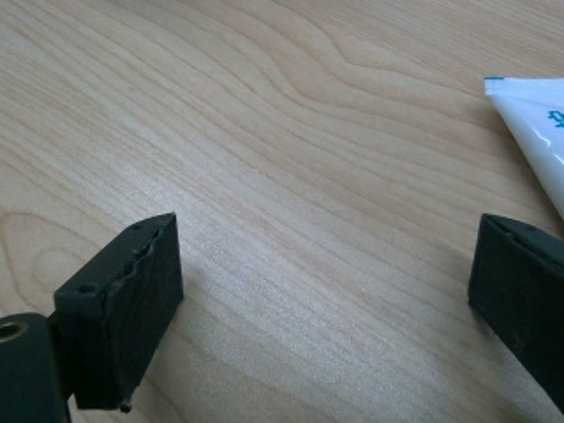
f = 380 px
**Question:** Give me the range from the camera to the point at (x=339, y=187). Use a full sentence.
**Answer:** From where the picture was taken, the point at (x=339, y=187) is about 11.8 centimetres away.

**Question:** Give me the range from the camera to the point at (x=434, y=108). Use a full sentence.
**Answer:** From where the picture was taken, the point at (x=434, y=108) is about 13.3 centimetres away.

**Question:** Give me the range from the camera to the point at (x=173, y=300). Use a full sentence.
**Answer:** From where the picture was taken, the point at (x=173, y=300) is about 9.1 centimetres away.

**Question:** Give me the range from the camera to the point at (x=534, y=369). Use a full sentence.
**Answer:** From where the picture was taken, the point at (x=534, y=369) is about 6.9 centimetres away.

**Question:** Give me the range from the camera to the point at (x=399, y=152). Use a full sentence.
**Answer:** From where the picture was taken, the point at (x=399, y=152) is about 12.4 centimetres away.

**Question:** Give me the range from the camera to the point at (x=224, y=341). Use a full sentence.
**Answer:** From where the picture was taken, the point at (x=224, y=341) is about 9.7 centimetres away.

